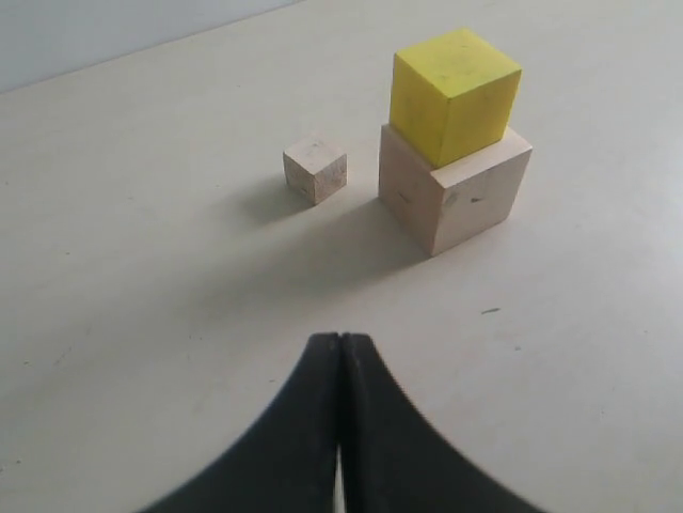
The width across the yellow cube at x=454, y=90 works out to 96 mm.
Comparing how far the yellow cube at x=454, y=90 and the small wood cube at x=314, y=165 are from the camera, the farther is the small wood cube.
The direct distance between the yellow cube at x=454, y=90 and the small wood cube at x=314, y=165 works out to 144 mm.
